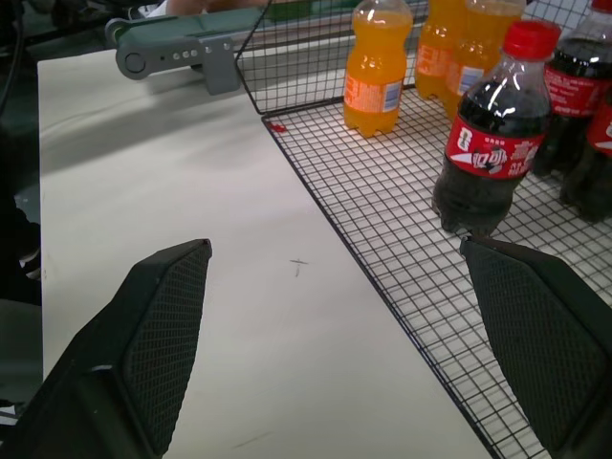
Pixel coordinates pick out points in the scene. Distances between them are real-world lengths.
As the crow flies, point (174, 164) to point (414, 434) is 12.6 inches.
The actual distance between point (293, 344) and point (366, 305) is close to 2.4 inches.
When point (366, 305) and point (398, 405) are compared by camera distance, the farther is point (366, 305).
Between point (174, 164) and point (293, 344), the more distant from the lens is point (174, 164).
